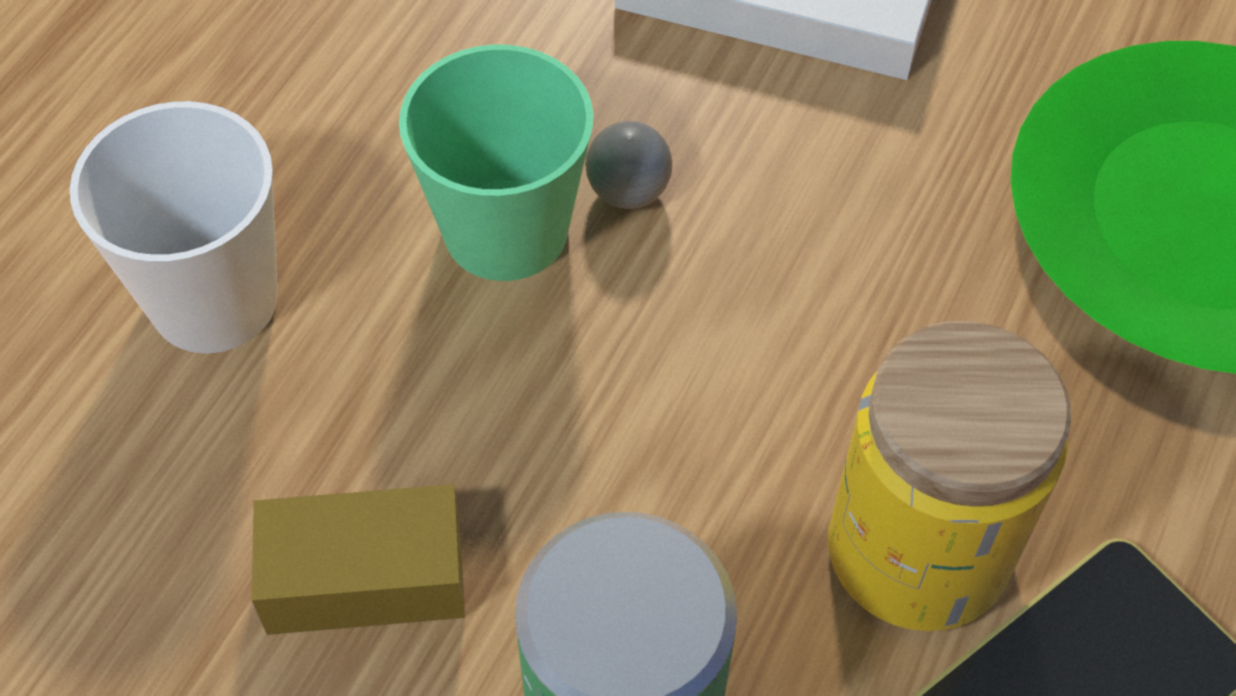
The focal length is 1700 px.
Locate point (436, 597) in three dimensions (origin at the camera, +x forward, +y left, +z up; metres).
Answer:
(0.661, 0.070, -0.097)

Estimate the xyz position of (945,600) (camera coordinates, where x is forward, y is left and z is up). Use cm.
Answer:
(64.7, -12.5, -9.6)

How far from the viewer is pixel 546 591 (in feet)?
1.863

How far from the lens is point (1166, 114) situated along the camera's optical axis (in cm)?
81.2

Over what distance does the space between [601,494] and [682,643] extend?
6.23 inches

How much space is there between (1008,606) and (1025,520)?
0.093 metres

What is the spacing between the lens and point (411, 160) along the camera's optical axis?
70.4cm

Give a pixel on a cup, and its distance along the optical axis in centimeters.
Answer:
(499, 145), 77.4 centimeters

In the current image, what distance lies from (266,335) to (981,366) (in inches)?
12.62

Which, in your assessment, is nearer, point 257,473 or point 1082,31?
point 257,473

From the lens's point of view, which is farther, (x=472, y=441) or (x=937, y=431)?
(x=472, y=441)

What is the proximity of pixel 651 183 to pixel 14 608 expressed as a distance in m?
0.322

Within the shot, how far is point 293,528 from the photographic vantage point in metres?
0.663

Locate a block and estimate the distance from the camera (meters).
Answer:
(357, 559), 0.656 meters

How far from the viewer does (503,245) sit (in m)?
0.733

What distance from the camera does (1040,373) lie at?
59.9 cm

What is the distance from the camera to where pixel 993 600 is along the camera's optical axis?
67.0cm

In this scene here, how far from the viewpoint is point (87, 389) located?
73.5cm

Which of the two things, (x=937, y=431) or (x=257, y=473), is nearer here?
(x=937, y=431)
